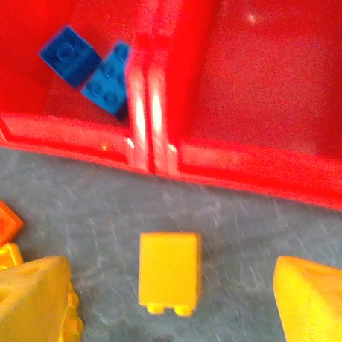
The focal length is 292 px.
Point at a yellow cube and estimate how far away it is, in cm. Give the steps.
Location: (168, 271)
Edge pixels: (168, 309), (171, 233)
Span in pixels = √((171 - 168)² + (309 - 233)²) = 76 px
Real span ≈ 4.0 cm
Distance = focal length × real span / span in pixels = 292 × 4.0 / 76 = 15.4 cm
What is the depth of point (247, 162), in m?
0.154
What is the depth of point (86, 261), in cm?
20.3
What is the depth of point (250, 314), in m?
0.176
